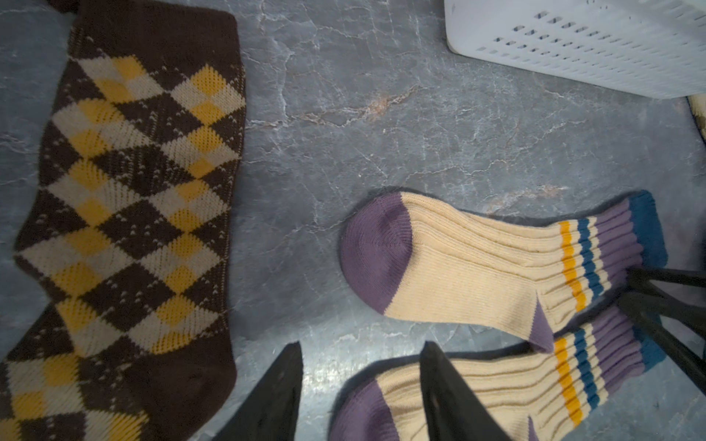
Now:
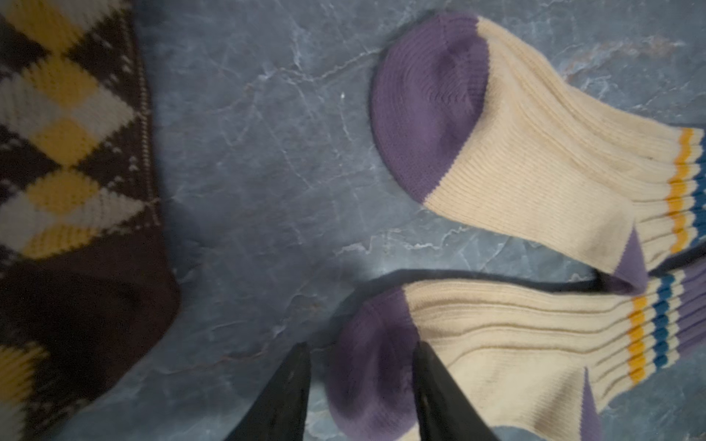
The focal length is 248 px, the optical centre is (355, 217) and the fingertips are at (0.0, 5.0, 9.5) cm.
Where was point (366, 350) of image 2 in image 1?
[354, 430]
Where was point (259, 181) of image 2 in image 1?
[287, 294]
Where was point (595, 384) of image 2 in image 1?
[543, 430]
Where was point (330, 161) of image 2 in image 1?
[333, 279]
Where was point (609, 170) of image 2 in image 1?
[511, 264]
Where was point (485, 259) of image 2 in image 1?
[442, 342]
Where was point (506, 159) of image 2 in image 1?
[436, 272]
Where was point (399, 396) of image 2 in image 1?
out of view
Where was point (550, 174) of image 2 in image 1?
[470, 275]
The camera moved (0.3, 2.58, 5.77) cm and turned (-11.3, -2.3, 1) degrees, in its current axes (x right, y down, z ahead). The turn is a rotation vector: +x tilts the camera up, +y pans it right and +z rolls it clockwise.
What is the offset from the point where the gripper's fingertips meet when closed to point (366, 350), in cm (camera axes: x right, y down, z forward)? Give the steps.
In image 1: (354, 430)
Lens distortion: small
Without the rotation = (354, 430) rotated by (11.3, 2.3, -1) degrees = (366, 357)
Parallax in y = 357 - 350 = 7 px, too small to triangulate
Depth ~ 10.1 cm
Right of the camera ~ 0.4 cm
Down from the camera ~ 5.1 cm
From the fingertips = (right, down, depth) - fingertips = (0.4, 5.1, 10.1) - (0.0, 5.0, 9.5) = (0.4, 0.1, 0.6) cm
Would the fingertips close on that exact spot? yes
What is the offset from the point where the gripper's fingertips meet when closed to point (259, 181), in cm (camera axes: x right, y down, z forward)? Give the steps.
In image 1: (287, 294)
Lens distortion: small, but non-square pixels can throw off triangulation
Depth ~ 9.2 cm
Right of the camera = (x - centre x) * depth / focal length = (259 - 355) * 9.2 / 248 = -3.6 cm
Down from the camera = (y - centre y) * depth / focal length = (181 - 217) * 9.2 / 248 = -1.3 cm
From the fingertips = (right, down, depth) - fingertips = (-3.6, -1.3, 9.2) - (0.0, 5.0, 9.5) = (-3.6, -6.3, -0.3) cm
Would the fingertips close on that exact spot? no
